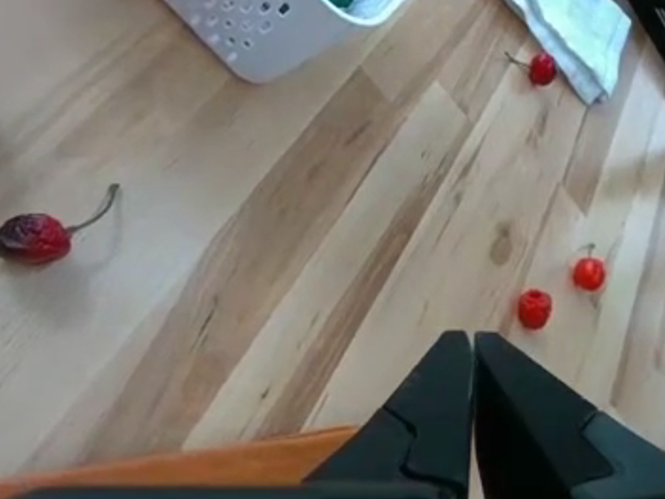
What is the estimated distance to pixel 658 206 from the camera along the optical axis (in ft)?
1.838

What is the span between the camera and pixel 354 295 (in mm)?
323

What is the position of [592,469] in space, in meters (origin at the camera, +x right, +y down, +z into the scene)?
(0.025, 0.022, 0.057)

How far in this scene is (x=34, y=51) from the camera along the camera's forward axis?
0.260 metres

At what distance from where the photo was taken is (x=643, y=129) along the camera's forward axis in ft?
1.895

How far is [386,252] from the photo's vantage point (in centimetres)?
34.3

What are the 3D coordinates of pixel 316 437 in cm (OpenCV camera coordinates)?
(-0.6, 8.5, 27.8)

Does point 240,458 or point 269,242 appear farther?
point 269,242

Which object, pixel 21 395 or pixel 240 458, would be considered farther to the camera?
pixel 240 458

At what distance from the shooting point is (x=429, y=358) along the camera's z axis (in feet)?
0.303

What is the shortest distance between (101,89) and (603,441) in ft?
0.848

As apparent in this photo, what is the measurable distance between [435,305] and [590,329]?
0.543 ft

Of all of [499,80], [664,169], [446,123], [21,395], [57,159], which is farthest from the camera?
[664,169]

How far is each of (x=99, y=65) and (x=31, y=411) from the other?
14.1cm

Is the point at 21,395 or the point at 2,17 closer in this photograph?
the point at 21,395

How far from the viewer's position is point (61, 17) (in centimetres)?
26.9

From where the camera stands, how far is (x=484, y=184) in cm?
40.7

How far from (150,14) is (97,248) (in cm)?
11.3

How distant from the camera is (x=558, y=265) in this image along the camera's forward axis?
43.8cm

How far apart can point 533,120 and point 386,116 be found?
0.518 feet

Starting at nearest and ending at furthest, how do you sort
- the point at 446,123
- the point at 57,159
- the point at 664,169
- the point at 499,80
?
the point at 57,159, the point at 446,123, the point at 499,80, the point at 664,169

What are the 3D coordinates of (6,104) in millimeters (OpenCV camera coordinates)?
(-121, -54, 250)

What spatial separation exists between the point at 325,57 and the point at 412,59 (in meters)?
0.072
